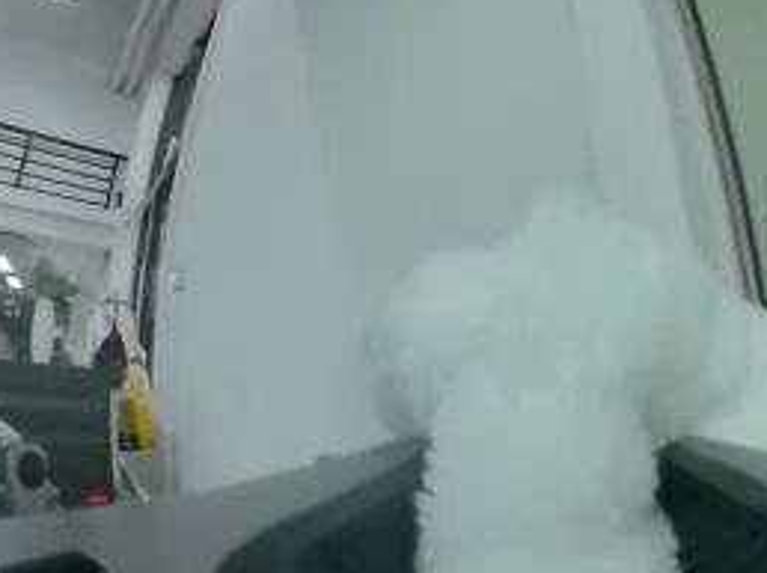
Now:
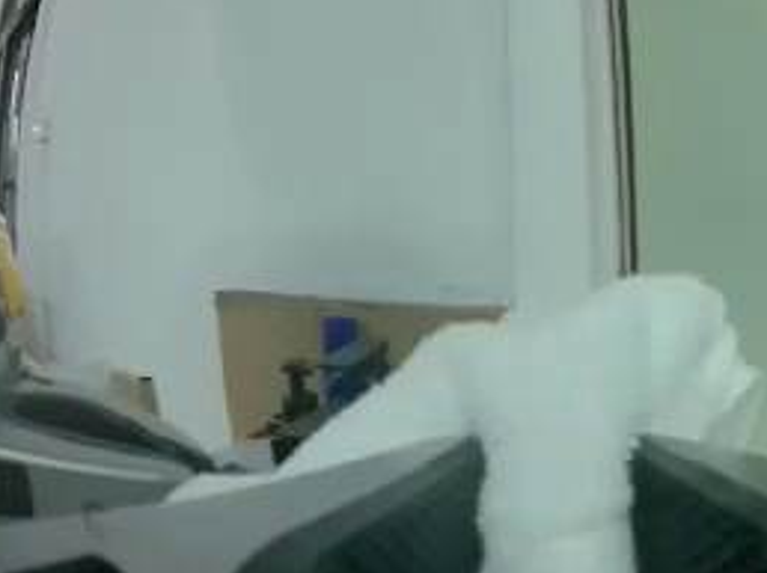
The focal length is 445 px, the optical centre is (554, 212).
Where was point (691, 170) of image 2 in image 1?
out of view
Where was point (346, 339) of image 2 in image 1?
hidden
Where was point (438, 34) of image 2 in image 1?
[523, 180]
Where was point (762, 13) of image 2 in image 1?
out of view
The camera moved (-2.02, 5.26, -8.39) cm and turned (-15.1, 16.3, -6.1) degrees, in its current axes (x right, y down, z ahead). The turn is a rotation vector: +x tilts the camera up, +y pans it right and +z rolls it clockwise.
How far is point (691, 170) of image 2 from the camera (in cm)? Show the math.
In image 1: out of view, so can't triangulate
Depth ~ 62.9 cm
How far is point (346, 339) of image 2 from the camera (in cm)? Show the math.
In image 1: hidden, so can't triangulate
Depth ~ 55.9 cm
